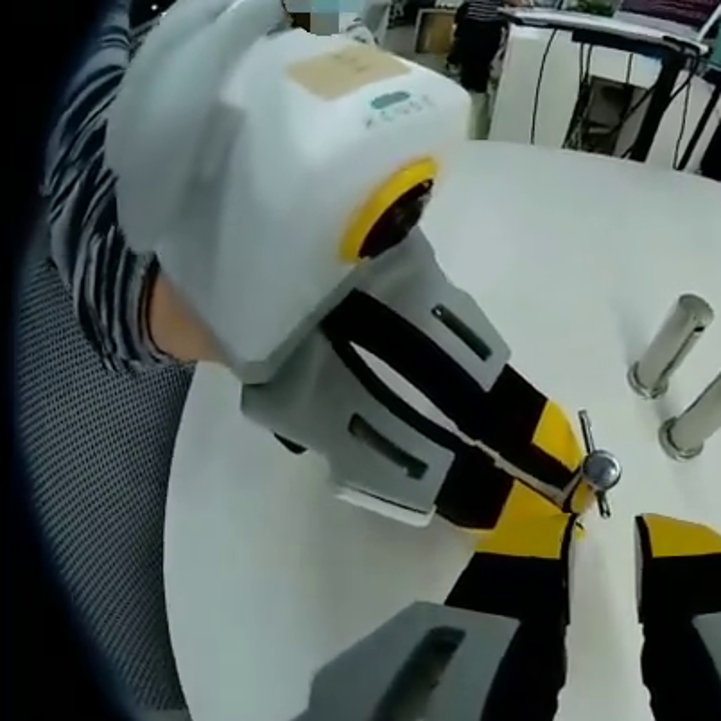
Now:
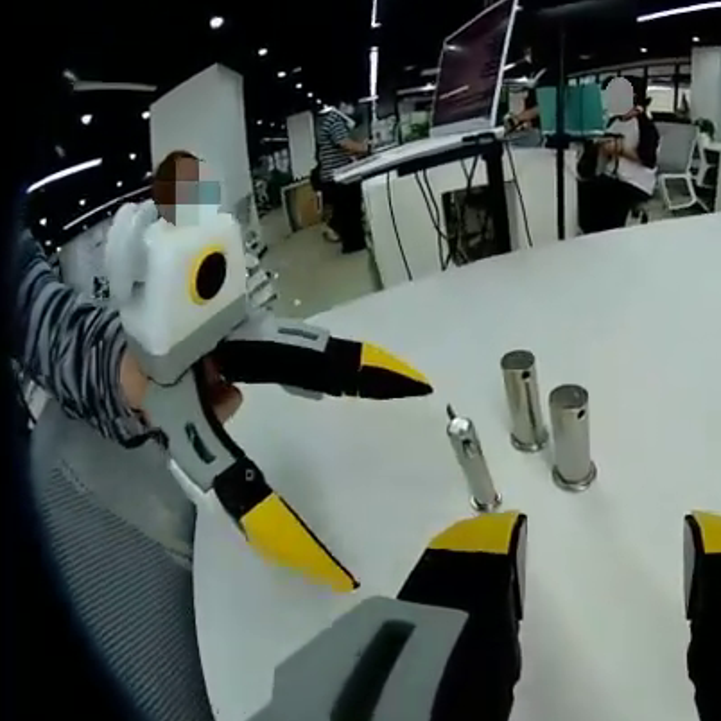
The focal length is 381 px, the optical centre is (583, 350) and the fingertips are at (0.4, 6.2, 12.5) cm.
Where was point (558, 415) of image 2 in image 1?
out of view
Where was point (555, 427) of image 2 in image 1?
[705, 396]
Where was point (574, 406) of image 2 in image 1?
out of view
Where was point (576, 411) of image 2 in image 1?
out of view
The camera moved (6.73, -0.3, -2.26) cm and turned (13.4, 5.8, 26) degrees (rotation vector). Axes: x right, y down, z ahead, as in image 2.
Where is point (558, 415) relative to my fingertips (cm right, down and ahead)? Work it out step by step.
In image 1: out of view, so can't triangulate
Depth by eye ~ 18.2 cm
Right of the camera = (x - centre x) * depth / focal length = (558 - 583) * 18.2 / 381 = -1.2 cm
Down from the camera = (y - centre y) * depth / focal length = (415 - 350) * 18.2 / 381 = 3.1 cm
From the fingertips = (right, down, depth) - fingertips = (-1.2, 3.1, 18.2) - (0.4, 6.2, 12.5) = (-1.6, -3.1, 5.7) cm
Is that point where the fingertips would close? no
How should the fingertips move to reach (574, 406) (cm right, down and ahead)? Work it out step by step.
In image 1: out of view, so can't triangulate
Depth by eye ~ 18.0 cm
Right of the camera = (x - centre x) * depth / focal length = (574 - 583) * 18.0 / 381 = -0.4 cm
Down from the camera = (y - centre y) * depth / focal length = (406 - 350) * 18.0 / 381 = 2.6 cm
From the fingertips = (right, down, depth) - fingertips = (-0.4, 2.6, 18.0) - (0.4, 6.2, 12.5) = (-0.8, -3.6, 5.5) cm
Is that point where the fingertips would close? no
